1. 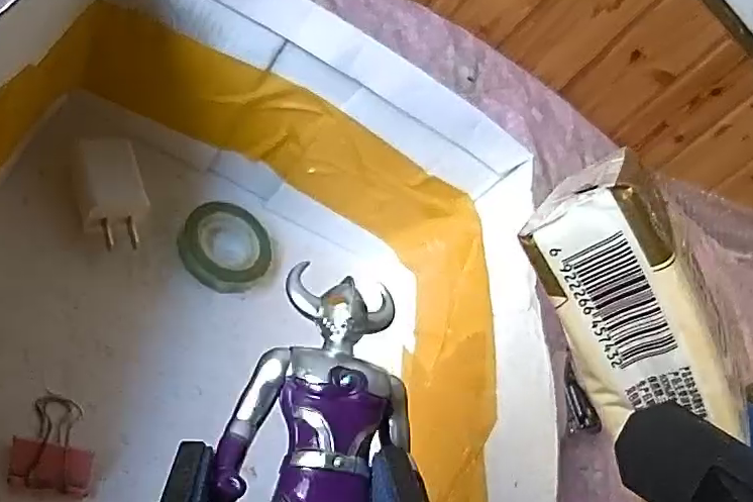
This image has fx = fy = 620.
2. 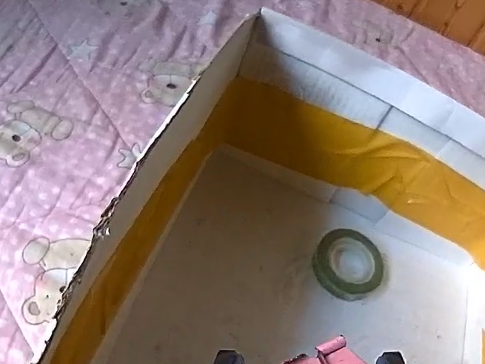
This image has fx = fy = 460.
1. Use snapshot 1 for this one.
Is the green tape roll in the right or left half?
Left.
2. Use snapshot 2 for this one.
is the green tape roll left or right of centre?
Right.
